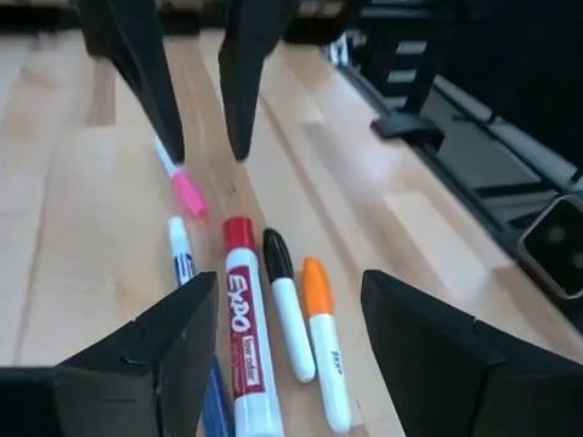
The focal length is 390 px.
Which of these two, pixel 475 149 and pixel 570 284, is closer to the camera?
pixel 570 284

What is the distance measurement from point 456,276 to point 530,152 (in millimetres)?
2157

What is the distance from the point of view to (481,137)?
7.001ft

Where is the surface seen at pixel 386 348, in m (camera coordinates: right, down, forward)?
(0.022, 0.030, 0.093)

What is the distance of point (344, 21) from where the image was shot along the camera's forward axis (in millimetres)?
220

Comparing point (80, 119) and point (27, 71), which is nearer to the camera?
point (80, 119)

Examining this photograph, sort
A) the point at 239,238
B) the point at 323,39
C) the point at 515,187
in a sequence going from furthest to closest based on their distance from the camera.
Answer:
the point at 515,187 → the point at 323,39 → the point at 239,238

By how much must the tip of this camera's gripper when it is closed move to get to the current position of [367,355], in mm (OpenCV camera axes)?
(35, 45, 79)

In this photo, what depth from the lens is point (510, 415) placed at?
0.185 feet

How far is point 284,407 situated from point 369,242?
0.12m

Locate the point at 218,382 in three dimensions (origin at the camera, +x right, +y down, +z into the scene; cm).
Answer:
(-3.0, 6.8, 15.8)

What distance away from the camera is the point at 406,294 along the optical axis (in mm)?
91

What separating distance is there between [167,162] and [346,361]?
0.568 ft

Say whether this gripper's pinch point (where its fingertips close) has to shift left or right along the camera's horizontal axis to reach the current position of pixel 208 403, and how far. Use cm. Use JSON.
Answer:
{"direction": "left", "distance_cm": 3.3}

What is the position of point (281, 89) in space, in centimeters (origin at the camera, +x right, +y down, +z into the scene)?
(-1.1, -12.6, 38.4)

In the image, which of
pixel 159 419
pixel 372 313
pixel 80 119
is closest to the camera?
pixel 159 419

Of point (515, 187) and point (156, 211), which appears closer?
point (156, 211)

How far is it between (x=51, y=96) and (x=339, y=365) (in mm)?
320

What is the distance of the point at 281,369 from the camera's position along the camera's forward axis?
0.18m

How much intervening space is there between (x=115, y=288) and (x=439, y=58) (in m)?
0.58

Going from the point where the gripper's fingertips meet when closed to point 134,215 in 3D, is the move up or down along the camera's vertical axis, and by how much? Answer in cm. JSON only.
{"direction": "up", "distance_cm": 2.2}

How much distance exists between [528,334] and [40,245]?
26.5 cm

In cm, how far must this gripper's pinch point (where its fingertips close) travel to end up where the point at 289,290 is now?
8.8

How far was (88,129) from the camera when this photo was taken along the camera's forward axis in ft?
0.96

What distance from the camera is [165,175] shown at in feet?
0.87

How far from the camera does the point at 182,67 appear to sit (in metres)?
0.39

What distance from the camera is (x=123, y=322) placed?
0.594 ft
